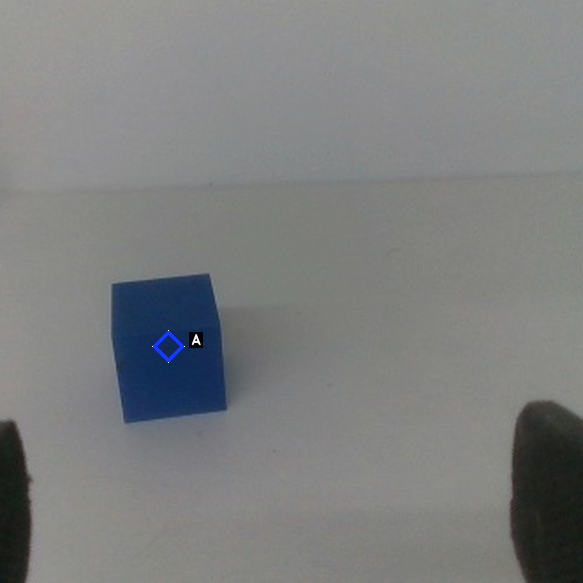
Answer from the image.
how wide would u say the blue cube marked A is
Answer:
4.7cm
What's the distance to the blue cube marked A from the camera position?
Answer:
36.0cm
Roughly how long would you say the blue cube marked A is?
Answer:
6.7cm
